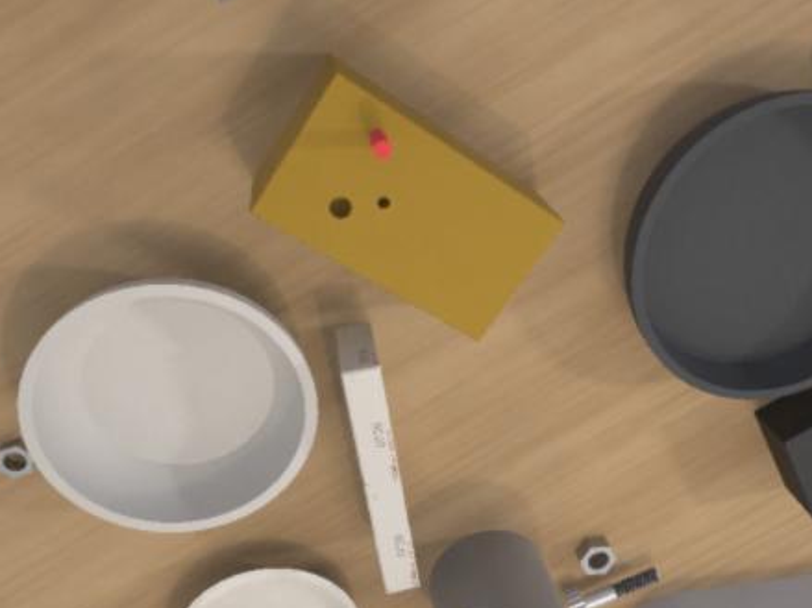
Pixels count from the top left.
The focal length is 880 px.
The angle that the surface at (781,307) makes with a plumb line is 90 degrees.
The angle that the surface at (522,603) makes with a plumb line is 0 degrees.
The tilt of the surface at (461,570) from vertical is 0 degrees.
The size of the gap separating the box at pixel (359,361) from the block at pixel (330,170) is 0.03 m.
